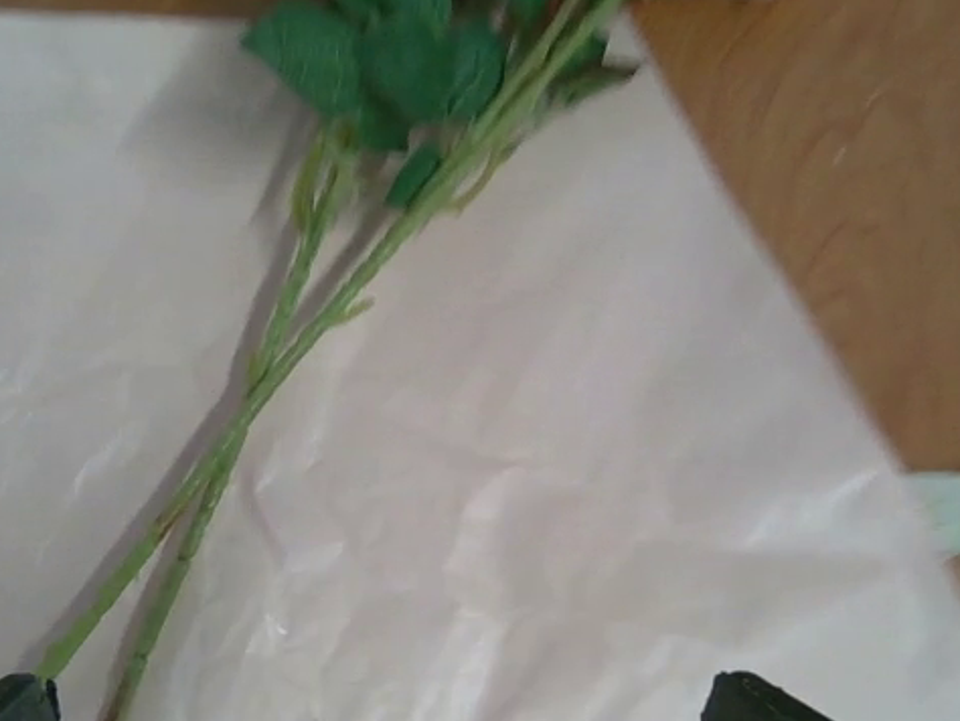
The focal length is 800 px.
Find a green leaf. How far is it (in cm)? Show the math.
Location: (300, 37)
Opposite edges: (269, 12), (361, 92)
Apparent size = √((361 − 269)² + (92 − 12)²) = 122 px
Actual size ≈ 3.3 cm
Distance from the camera = focal length × actual size / apparent size = 800 × 3.3 / 122 = 21.6 cm
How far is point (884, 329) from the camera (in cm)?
26.6
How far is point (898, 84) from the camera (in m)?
0.299
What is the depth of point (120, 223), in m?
0.251
